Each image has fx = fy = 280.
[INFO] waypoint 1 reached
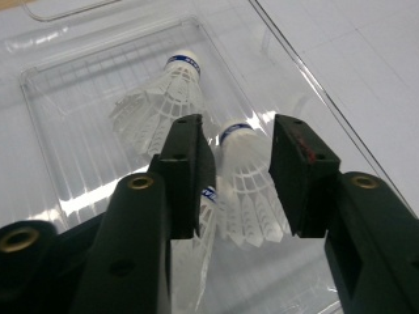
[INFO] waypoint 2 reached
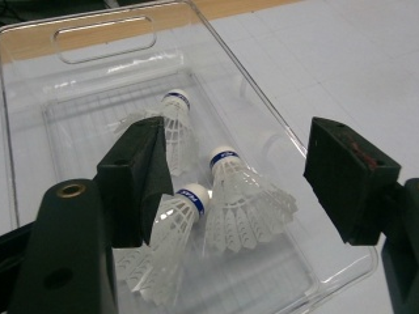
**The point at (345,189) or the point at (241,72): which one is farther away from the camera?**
The more distant is the point at (241,72).

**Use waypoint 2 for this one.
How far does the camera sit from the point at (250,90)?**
It's 0.196 m away.

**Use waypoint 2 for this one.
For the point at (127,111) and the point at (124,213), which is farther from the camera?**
That's the point at (127,111).

